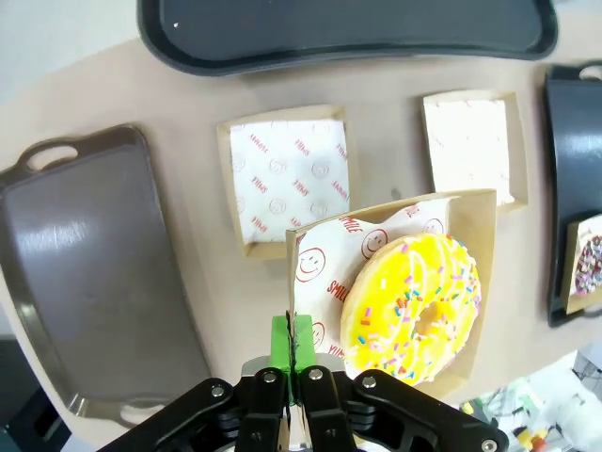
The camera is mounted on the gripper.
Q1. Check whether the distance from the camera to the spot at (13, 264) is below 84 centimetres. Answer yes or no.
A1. Yes

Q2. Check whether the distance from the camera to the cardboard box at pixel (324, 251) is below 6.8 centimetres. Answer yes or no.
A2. No

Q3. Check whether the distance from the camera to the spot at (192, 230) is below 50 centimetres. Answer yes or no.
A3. Yes

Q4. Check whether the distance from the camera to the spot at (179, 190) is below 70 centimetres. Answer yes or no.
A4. Yes

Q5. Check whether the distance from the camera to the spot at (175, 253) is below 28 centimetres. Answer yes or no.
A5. No

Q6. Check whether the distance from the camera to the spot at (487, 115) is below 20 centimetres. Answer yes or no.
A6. No

